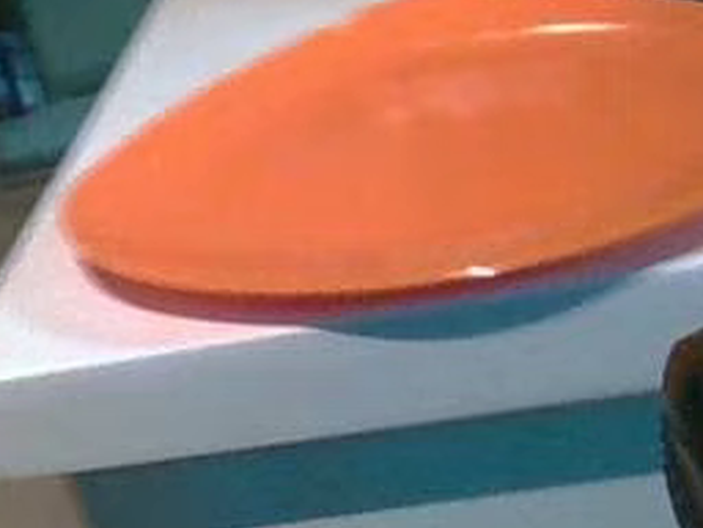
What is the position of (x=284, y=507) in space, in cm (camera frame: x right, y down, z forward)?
(-1.9, 6.8, 31.2)

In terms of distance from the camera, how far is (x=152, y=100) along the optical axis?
1.556 ft

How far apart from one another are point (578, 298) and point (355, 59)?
186 mm

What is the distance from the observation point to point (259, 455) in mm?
303

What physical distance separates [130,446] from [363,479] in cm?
6.4

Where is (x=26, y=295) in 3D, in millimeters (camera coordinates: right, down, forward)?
(-97, 9, 324)

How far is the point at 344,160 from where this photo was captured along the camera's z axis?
13.96 inches

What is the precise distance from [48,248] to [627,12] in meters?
0.212

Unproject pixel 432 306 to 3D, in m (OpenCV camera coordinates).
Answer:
(0.019, 0.010, 0.276)

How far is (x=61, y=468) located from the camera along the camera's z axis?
295 millimetres

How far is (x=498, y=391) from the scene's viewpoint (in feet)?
0.907

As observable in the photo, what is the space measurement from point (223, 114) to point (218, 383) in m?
0.146

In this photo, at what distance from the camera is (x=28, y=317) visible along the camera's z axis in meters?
0.312

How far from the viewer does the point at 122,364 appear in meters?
0.282

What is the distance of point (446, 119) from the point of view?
1.207 feet

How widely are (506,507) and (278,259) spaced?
0.092 metres

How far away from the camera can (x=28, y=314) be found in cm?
31.4
